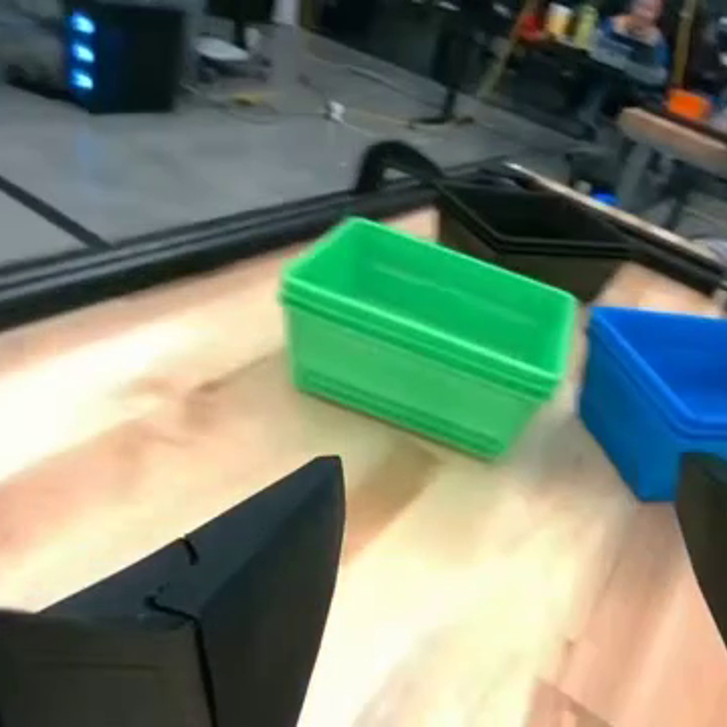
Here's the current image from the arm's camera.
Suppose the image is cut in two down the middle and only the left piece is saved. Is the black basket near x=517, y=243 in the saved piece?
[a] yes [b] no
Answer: [b] no
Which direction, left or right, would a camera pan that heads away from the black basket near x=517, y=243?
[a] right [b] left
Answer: [b] left
